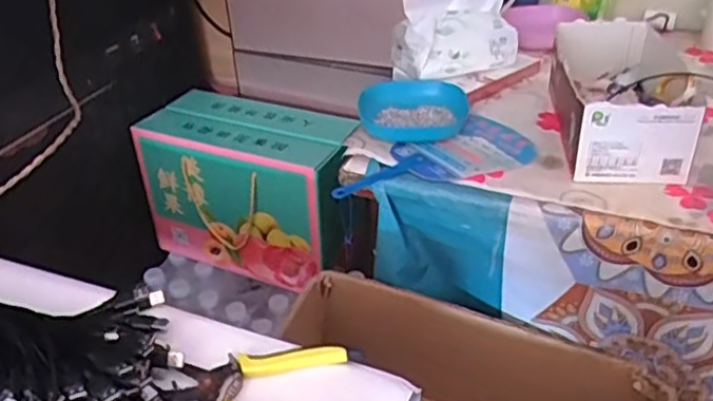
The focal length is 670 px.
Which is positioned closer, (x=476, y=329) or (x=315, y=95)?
(x=476, y=329)

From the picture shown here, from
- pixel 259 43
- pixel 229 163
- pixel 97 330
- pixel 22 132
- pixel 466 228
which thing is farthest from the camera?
pixel 259 43

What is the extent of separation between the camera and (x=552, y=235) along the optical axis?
0.700m

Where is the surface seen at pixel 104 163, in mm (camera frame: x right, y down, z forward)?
(-377, -56, 1010)

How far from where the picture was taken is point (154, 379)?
1.807 ft

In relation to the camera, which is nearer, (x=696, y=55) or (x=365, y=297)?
(x=365, y=297)

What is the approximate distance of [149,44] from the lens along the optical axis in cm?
101.4

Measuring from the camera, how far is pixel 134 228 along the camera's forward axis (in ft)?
3.548

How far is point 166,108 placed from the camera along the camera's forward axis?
3.575 feet

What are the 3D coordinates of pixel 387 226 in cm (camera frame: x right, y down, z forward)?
(3.7, 3.0, 79.4)

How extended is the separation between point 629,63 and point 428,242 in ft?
1.245

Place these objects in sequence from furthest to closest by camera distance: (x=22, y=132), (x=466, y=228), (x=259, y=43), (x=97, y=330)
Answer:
1. (x=259, y=43)
2. (x=22, y=132)
3. (x=466, y=228)
4. (x=97, y=330)

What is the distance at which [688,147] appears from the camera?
2.266 ft

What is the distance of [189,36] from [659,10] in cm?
75.7

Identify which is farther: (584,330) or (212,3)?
(212,3)

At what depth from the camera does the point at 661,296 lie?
0.697m

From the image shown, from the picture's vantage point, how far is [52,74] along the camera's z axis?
0.854 m

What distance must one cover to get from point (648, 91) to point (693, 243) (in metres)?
0.212

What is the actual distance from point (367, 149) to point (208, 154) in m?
0.285

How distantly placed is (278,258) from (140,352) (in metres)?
0.489

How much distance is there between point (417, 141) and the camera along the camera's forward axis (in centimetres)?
79.5

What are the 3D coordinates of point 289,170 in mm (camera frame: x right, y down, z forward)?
(-91, -41, 919)

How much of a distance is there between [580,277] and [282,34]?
1.918ft
